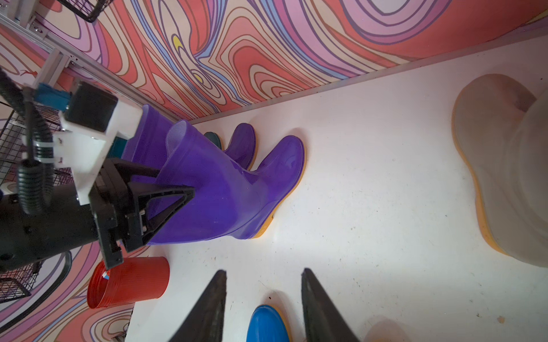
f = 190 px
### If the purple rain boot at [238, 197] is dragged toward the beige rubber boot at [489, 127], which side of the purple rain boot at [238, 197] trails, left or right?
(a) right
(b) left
b

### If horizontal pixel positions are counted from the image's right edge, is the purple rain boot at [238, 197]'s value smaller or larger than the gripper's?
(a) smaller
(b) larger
b

